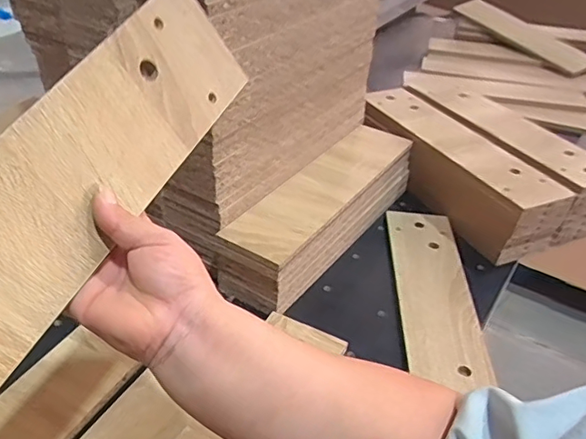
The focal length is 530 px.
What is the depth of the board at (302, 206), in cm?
69.7
